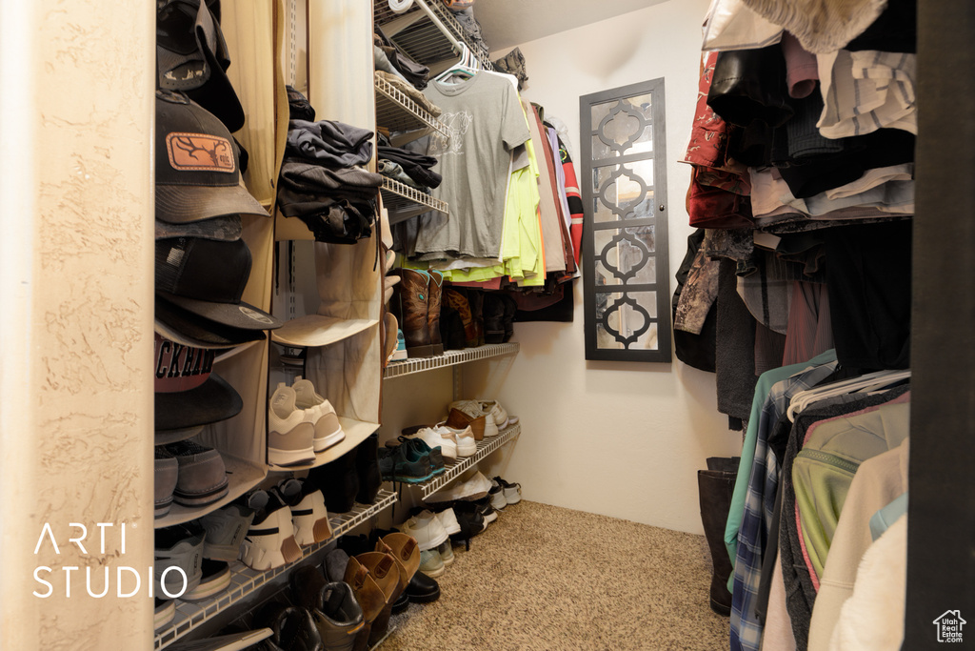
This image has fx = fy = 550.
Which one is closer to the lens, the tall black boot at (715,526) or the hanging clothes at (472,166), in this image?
I'd say the tall black boot.
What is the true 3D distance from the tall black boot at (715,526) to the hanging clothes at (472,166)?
About 1.45 m.
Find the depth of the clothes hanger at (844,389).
It's 1.10 m away.
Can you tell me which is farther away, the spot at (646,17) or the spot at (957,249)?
The spot at (646,17) is the more distant one.
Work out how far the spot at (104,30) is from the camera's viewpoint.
The camera is 0.69 m from the spot at (104,30).
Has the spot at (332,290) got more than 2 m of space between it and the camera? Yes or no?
no
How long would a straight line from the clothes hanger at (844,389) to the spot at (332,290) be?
I'd say 1.20 m.
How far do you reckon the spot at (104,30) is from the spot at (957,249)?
Best guess: 0.93 m.
